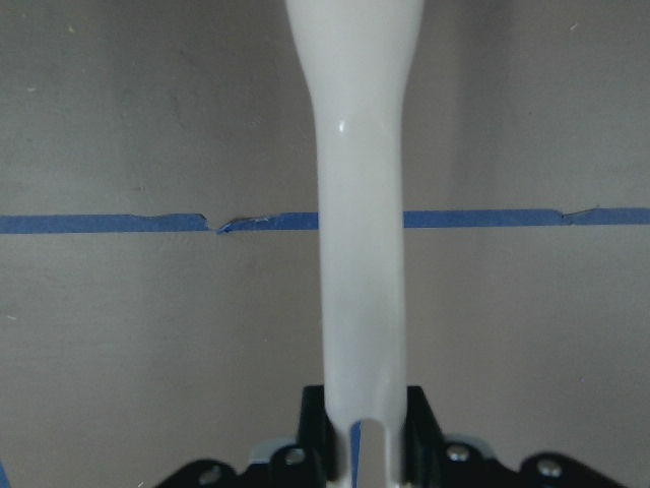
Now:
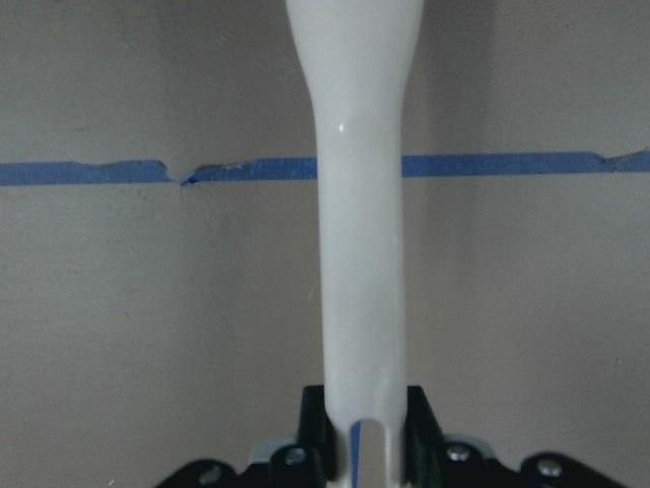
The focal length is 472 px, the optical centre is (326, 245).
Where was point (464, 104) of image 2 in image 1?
[449, 171]
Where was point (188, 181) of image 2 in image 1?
[224, 230]
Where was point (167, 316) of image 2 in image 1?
[199, 340]
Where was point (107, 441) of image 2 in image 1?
[140, 448]
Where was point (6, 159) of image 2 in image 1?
[75, 211]
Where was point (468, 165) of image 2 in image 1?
[452, 219]
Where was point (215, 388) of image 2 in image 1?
[237, 402]
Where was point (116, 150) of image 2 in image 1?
[165, 206]
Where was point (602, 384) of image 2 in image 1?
[569, 400]
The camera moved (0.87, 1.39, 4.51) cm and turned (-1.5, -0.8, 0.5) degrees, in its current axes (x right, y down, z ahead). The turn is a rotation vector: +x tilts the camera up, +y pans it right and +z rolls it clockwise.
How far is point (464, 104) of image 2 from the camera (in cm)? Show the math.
Match in image 1: (449, 171)
Lens distortion: small
Without the rotation = (449, 171) rotated by (1.5, 0.8, -0.5) degrees = (456, 157)
Disparity in y = 157 − 104 = 53 px
Pixels from centre = 157 − 245 = -88 px
Depth = (focal length × move down − pixels from centre × move ahead) / disparity = (472 × 1.39 − (-88) × 4.51) / 53 = (656.08 − (-396.88)) / 53 = 1052.96 / 53 = 19.9 cm
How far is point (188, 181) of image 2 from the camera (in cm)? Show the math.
Match in image 1: (224, 230)
Lens distortion: small
Without the rotation = (224, 230) rotated by (1.5, 0.8, -0.5) degrees = (231, 219)
Disparity in x = 231 − 188 = 43 px
Pixels from centre = 231 − 326 = -95 px
Depth = (focal length × move right − pixels from centre × move ahead) / disparity = (472 × 0.87 − (-95) × 4.51) / 43 = (410.64 − (-428.45)) / 43 = 839.09 / 43 = 19.5 cm
